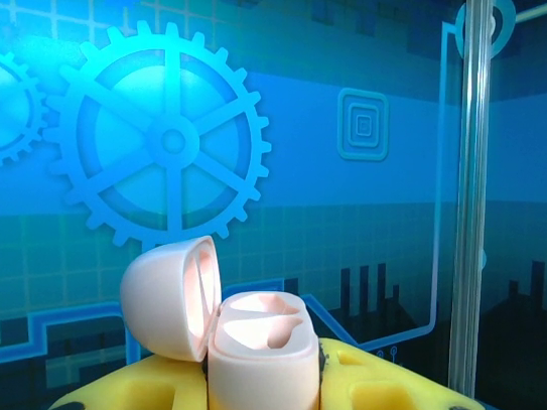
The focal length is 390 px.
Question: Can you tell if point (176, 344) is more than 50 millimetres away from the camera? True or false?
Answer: true

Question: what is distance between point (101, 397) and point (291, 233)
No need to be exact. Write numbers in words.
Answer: five hundred thirty-eight millimetres

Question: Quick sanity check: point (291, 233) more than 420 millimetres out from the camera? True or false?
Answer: true

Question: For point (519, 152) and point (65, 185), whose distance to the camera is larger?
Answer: point (519, 152)

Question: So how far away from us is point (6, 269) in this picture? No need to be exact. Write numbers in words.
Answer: four hundred two millimetres

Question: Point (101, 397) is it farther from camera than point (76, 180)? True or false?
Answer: false

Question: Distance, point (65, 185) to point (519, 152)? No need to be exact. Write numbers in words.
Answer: seven hundred fifty-six millimetres

